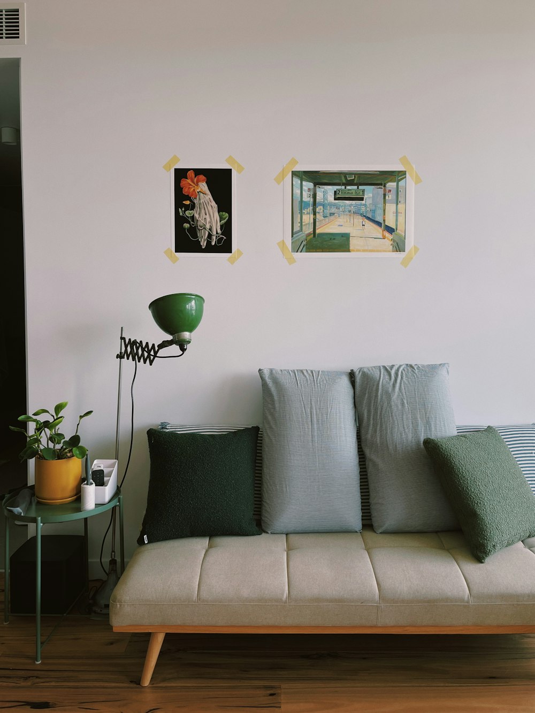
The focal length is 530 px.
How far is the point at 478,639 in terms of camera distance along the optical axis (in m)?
2.12

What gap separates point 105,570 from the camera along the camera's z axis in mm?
2469

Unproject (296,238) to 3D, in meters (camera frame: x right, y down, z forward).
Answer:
(0.14, -0.56, 2.54)

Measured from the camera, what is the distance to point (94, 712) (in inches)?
68.1

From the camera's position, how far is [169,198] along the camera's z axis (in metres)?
2.52

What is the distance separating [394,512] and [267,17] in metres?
2.29

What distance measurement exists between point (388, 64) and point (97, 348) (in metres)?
1.92

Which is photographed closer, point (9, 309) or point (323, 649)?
point (323, 649)

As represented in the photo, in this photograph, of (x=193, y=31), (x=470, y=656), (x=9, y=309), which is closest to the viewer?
(x=470, y=656)

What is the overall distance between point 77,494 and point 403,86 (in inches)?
92.5

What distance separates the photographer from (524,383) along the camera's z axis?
262 cm

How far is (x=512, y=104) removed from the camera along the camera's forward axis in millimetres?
2520

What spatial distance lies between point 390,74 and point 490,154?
609 mm

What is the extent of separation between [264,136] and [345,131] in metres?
0.38

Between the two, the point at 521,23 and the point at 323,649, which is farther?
the point at 521,23

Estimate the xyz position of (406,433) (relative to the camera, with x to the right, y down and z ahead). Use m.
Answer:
(0.59, 0.33, 2.27)

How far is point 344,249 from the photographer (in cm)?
255

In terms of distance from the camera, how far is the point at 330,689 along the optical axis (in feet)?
6.05

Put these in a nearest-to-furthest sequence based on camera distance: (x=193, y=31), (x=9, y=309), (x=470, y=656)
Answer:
(x=470, y=656)
(x=193, y=31)
(x=9, y=309)

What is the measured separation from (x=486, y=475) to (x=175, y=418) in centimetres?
141

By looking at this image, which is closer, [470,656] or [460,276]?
[470,656]

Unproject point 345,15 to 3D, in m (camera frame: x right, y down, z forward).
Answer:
(0.36, -1.58, 2.47)

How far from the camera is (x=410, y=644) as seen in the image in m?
2.09
